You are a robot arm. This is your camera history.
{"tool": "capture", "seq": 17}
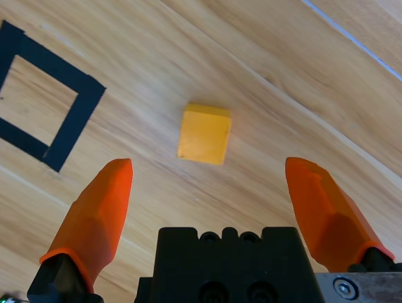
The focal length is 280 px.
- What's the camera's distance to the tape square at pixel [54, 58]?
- The camera is 0.241 m from the tape square at pixel [54, 58].
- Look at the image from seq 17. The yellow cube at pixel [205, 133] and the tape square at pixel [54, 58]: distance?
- It's about 0.153 m.
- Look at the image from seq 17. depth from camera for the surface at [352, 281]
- Its depth is about 0.076 m.
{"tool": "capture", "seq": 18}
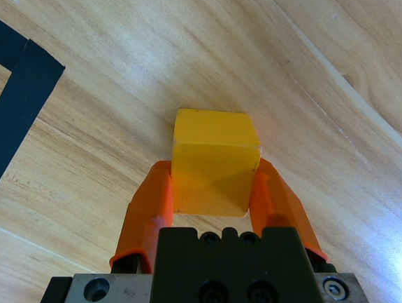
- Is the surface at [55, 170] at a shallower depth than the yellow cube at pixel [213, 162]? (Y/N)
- N
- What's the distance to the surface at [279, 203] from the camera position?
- 0.105 m or so.
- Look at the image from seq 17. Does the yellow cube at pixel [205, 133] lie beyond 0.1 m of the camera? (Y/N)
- Y
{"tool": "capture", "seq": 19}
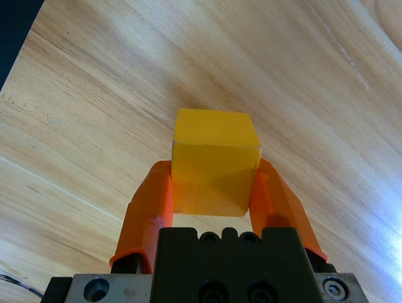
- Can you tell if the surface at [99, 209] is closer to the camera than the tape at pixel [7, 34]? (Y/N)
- N
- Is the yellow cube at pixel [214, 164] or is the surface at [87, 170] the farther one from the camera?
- The surface at [87, 170] sits farther back.
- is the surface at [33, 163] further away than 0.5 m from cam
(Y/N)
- N
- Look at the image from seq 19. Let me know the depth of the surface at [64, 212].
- Looks like 0.222 m.
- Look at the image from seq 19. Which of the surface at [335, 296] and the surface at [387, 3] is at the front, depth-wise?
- Should be the surface at [335, 296].
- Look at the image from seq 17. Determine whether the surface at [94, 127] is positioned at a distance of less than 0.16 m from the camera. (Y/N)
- N
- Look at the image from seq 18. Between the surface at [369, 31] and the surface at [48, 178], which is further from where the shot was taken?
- I'd go with the surface at [48, 178].
